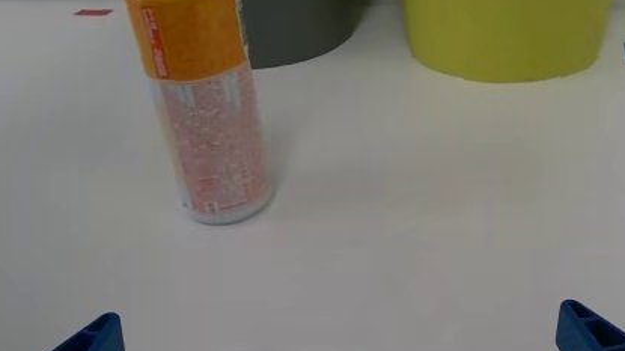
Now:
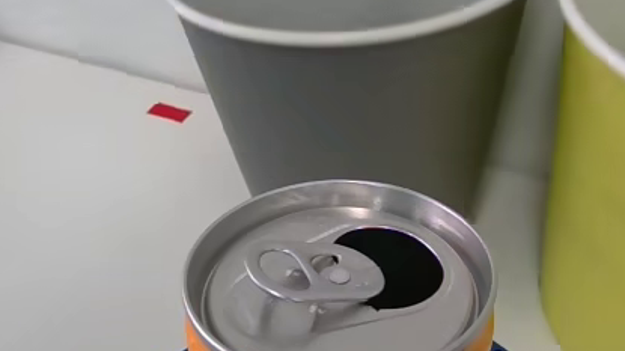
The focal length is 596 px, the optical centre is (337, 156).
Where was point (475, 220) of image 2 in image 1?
[354, 25]
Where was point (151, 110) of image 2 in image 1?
[77, 13]
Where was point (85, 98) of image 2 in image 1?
[13, 16]
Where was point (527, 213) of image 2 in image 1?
[395, 19]
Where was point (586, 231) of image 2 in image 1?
out of view
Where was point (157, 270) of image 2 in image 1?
[88, 78]
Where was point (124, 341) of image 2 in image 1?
[61, 110]
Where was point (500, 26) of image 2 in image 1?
out of view
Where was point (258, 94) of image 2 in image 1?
out of view
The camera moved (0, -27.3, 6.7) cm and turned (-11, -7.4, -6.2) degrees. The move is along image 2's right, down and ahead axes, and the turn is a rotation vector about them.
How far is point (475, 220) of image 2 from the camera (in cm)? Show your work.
In image 1: (354, 25)
Lens distortion: small
With the camera's turn undone = (354, 25) rotated by (11, 7.4, 6.2) degrees = (457, -97)
Disparity in y = -97 − 220 = -317 px
Pixels from centre = -97 − 156 = -253 px
Depth = (focal length × move down − pixels from centre × move ahead) / disparity = (596 × (-27.3) − (-253) × 6.7) / (-317) = (-16270.8 − (-1695.1)) / (-317) = -14575.7 / (-317) = 46.0 cm
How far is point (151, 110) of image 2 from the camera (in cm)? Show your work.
In image 1: (77, 13)
Lens distortion: small
With the camera's turn undone = (77, 13) rotated by (11, 7.4, 6.2) degrees = (173, -130)
Disparity in y = -130 − 110 = -240 px
Pixels from centre = -130 − 156 = -286 px
Depth = (focal length × move down − pixels from centre × move ahead) / disparity = (596 × (-27.3) − (-286) × 6.7) / (-240) = (-16270.8 − (-1916.2)) / (-240) = -14354.6 / (-240) = 59.8 cm
